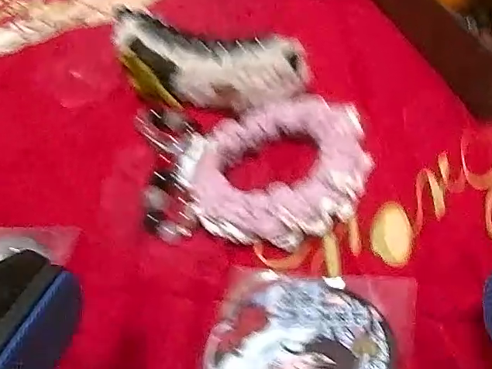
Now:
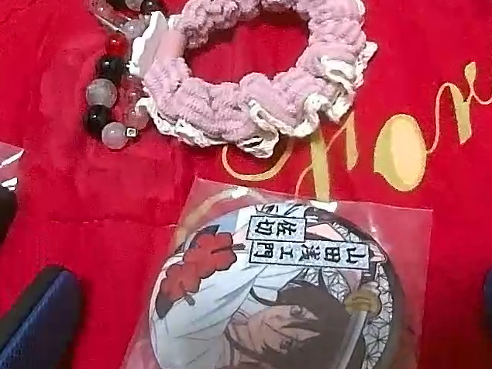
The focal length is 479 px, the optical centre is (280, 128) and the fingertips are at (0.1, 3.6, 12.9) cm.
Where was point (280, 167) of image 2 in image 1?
[301, 256]
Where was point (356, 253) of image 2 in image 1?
[359, 314]
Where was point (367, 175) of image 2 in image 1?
[366, 255]
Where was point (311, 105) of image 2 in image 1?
[324, 207]
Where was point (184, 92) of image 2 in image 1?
[225, 199]
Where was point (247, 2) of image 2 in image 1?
[271, 129]
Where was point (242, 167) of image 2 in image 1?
[272, 256]
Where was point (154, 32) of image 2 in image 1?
[197, 152]
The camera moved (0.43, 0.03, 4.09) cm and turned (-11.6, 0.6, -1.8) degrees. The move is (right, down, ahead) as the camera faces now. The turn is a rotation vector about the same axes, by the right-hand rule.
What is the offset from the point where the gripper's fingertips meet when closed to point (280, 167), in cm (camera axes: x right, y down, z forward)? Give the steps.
Match in image 1: (301, 256)
Lens distortion: small
Without the rotation = (301, 256) rotated by (11.6, -0.6, 1.8) degrees = (293, 157)
Shift in x = 293 - 280 = 13 px
Pixels from centre = 293 - 280 = 13 px
Depth = (focal length * move right - pixels from centre * move ahead) / shift = (479 * 0.43 - 13 * 4.09) / 13 = (205.97 - 53.17) / 13 = 152.8 / 13 = 11.8 cm
Right of the camera = (x - centre x) * depth / focal length = (280 - 280) * 11.8 / 479 = 0.0 cm
Down from the camera = (y - centre y) * depth / focal length = (167 - 128) * 11.8 / 479 = 1.0 cm
From the fingertips = (right, down, depth) - fingertips = (0.0, 1.0, 11.8) - (0.1, 3.6, 12.9) = (-0.1, -2.6, -1.1) cm
Between the fingers? no
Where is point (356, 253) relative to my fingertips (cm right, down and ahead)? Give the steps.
Match in image 1: (359, 314)
Lens distortion: too large to triangulate
Estimated depth: about 10.4 cm
Right of the camera = (x - centre x) * depth / focal length = (356 - 280) * 10.4 / 479 = 1.7 cm
Down from the camera = (y - centre y) * depth / focal length = (253 - 128) * 10.4 / 479 = 2.7 cm
From the fingertips = (right, down, depth) - fingertips = (1.7, 2.7, 10.4) - (0.1, 3.6, 12.9) = (1.6, -0.9, -2.5) cm
Between the fingers? maybe
